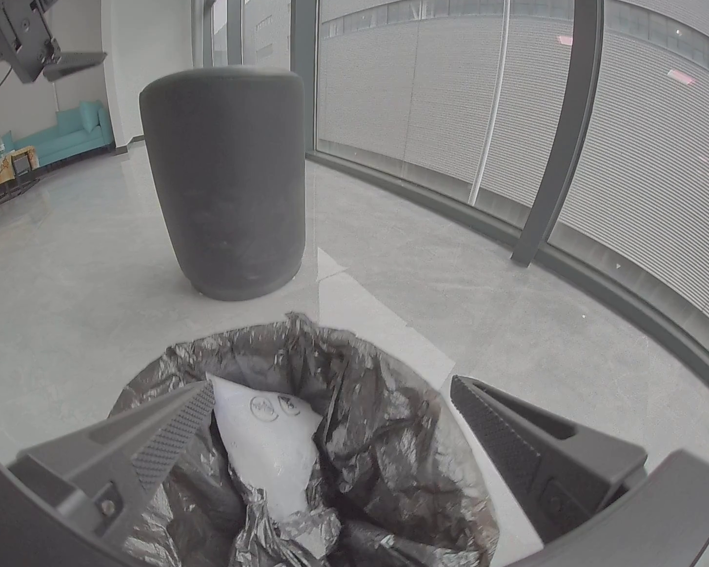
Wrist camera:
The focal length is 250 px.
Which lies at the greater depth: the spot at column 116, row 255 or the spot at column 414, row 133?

the spot at column 414, row 133

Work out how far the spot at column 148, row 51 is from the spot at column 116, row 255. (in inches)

133.2 inches

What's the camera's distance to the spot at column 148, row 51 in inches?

64.9 inches

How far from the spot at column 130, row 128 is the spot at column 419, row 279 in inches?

149.5 inches

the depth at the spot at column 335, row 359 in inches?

6.9 inches

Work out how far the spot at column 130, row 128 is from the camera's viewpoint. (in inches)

80.9 inches

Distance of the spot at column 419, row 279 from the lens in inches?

25.3 inches

